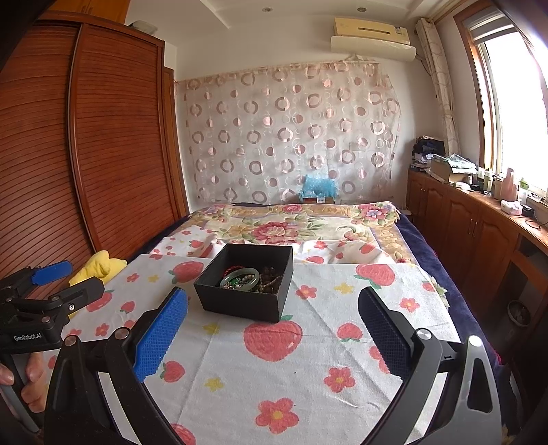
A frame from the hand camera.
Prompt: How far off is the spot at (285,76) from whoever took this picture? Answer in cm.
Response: 166.3

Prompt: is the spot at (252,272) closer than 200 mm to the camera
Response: No.

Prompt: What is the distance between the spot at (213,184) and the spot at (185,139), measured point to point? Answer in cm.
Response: 63.1

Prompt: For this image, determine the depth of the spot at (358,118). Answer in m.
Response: 1.705

